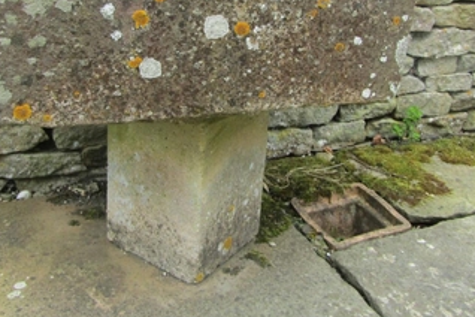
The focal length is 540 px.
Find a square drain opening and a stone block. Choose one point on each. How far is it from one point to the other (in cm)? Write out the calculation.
Square drain opening: pixel (351, 217), depth: about 132.4 cm
Stone block: pixel (188, 3), depth: about 74.2 cm
Difference in the image plane: about 56.0 cm
Depth difference = 132.4 - 74.2 = 58.2 cm
Total distance = sqrt(difference in the image plane^2 + depth difference^2) = sqrt(56.0^2 + 58.2^2) = 80.8 cm
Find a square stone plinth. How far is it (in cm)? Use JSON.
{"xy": [185, 190], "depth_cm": 98.4}
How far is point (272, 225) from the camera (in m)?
1.202
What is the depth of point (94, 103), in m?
0.740
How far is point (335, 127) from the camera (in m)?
1.590
